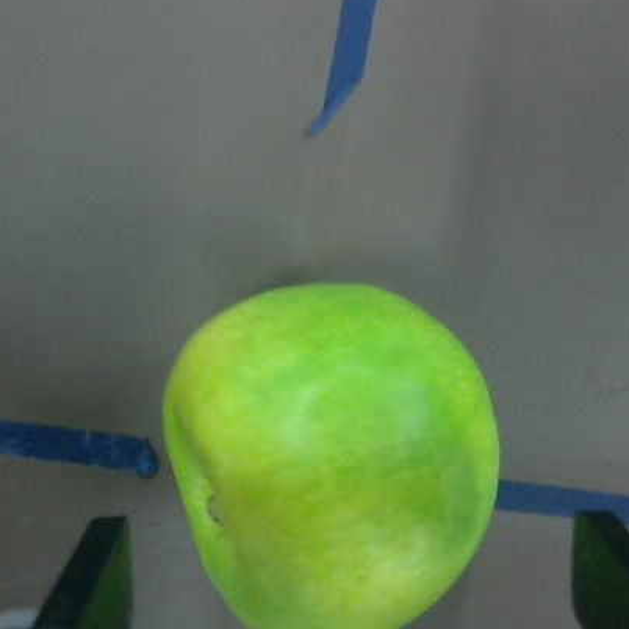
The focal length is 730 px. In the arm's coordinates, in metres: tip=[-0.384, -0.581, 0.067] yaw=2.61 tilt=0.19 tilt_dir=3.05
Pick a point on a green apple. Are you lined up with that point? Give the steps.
Green apple: pixel (334, 437)
Spot straight below the gripper: (346, 529)
Offset right in the image ≈ -0.005 m
Offset up in the image ≈ 0.023 m
Image right, in the arm's axes = (cos(yaw), sin(yaw)) = (cos(2.61), sin(2.61)) = (-0.862, 0.507)
Image up, in the arm's axes = (-sin(yaw), cos(yaw)) = (-0.507, -0.862)
Move = offset right × image right + offset up × image up = -0.005 × (-0.862, 0.507) + 0.023 × (-0.507, -0.862) = (-0.007, -0.022) m
Goal = tip + move = (-0.384, -0.581) + (-0.007, -0.022) = (-0.391, -0.603) m
Distance to move = √((-0.007)² + (-0.022)²) = 0.023 m
Lined up (within 0.02 m)? 0.023 ≥ 0.02, so no
